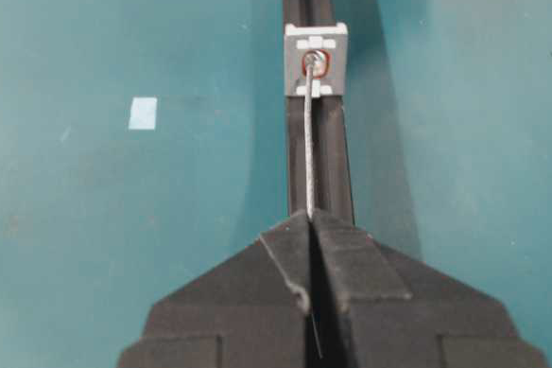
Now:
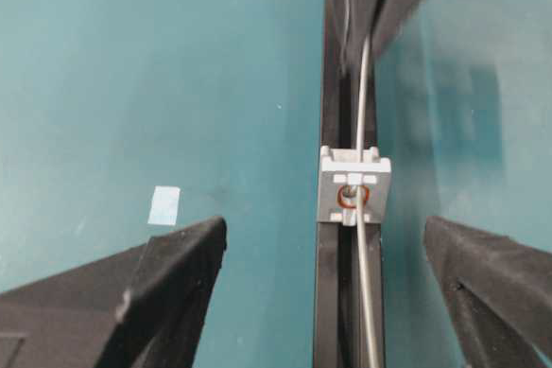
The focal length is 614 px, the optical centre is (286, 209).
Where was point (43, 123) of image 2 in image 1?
[21, 51]
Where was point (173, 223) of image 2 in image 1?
[153, 127]
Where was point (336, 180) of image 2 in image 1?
[299, 46]
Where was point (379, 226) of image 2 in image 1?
[341, 97]
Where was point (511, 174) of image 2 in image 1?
[461, 69]
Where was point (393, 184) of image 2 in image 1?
[354, 84]
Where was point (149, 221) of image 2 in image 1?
[130, 127]
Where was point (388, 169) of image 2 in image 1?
[344, 32]
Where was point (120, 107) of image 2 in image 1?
[94, 33]
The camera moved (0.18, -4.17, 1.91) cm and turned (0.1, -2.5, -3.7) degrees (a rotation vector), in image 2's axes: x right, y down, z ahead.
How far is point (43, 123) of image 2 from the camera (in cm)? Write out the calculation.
In image 1: (21, 51)
Lens distortion: small
Corrected for the turn = (21, 51) rotated by (-0.1, 2.5, 3.7) degrees = (63, 39)
Disparity in y = 39 - 123 = -84 px
Pixels from centre = 39 - 209 = -170 px
Depth = (focal length × move down - pixels from centre × move ahead) / disparity = (614 × (-4.17) - (-170) × 1.91) / (-84) = (-2560.38 - (-324.7)) / (-84) = -2235.68 / (-84) = 26.6 cm
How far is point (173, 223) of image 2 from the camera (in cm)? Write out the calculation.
In image 1: (153, 127)
Lens distortion: small
Corrected for the turn = (153, 127) rotated by (-0.1, 2.5, 3.7) degrees = (186, 121)
Disparity in y = 121 - 223 = -102 px
Pixels from centre = 121 - 209 = -88 px
Depth = (focal length × move down - pixels from centre × move ahead) / disparity = (614 × (-4.17) - (-88) × 1.91) / (-102) = (-2560.38 - (-168.08)) / (-102) = -2392.3 / (-102) = 23.5 cm
